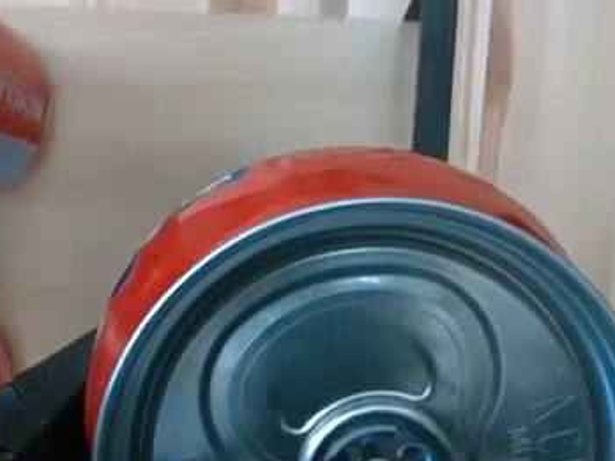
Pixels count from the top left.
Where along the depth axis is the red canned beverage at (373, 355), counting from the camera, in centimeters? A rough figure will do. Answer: 7 centimeters.
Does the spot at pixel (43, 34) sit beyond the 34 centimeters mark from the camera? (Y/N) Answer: N.
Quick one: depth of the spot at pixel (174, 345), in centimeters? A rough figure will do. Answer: It's 7 centimeters away.
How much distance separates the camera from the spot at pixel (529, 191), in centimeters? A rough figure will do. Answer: It's about 36 centimeters away.
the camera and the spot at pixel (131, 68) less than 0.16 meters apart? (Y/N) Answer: N.
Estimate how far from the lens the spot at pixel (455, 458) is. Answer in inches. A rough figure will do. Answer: 3 inches.
